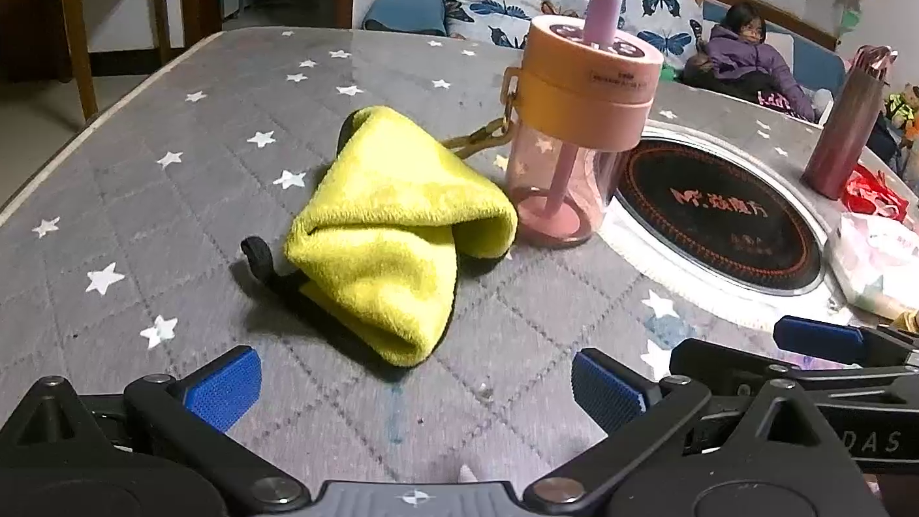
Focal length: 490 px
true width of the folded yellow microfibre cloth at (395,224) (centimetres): 7.9
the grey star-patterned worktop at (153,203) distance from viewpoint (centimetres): 30.1
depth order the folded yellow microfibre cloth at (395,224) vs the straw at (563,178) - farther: straw
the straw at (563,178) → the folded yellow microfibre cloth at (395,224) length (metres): 0.110
